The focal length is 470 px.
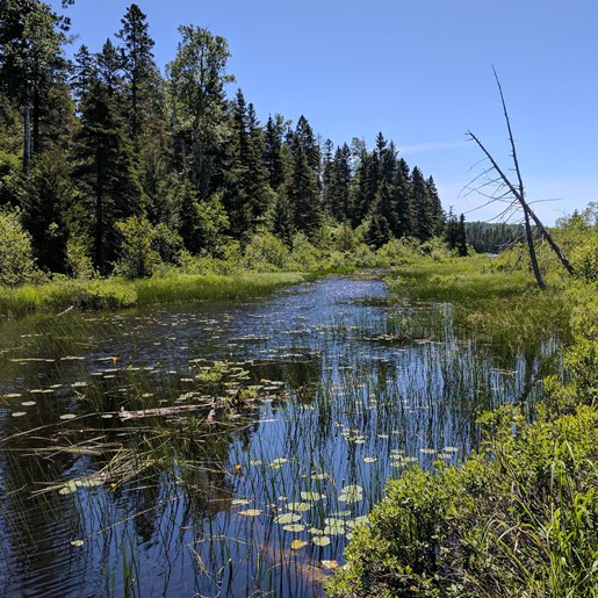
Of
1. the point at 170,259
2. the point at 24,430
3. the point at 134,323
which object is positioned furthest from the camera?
the point at 170,259

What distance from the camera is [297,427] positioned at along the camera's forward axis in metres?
6.54

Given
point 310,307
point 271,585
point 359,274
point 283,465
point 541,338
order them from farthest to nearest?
point 359,274 → point 310,307 → point 541,338 → point 283,465 → point 271,585

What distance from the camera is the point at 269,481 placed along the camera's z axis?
199 inches

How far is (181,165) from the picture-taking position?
51.8m

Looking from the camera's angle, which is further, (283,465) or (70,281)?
(70,281)

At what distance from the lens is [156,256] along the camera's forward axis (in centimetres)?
2843

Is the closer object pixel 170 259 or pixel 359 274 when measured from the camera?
pixel 170 259

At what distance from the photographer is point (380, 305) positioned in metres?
20.1

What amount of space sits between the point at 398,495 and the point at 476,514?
1.61 feet

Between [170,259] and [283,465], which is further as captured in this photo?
[170,259]

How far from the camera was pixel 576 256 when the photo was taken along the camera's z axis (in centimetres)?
1577

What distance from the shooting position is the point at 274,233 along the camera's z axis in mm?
53886

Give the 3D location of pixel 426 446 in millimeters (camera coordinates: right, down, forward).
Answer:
(1626, 1873, 5998)

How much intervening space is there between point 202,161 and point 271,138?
28.4 metres

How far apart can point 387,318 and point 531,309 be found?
14.6ft

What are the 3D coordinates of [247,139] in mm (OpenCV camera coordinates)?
(-5703, -17860, 53220)

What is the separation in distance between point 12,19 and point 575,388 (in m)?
37.1

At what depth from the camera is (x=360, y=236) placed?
217 feet

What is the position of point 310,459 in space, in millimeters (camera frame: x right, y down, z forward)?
(139, 1879, 5568)

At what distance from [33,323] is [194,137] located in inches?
1298

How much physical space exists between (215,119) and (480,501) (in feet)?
158

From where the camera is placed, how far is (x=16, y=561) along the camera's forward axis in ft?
12.9
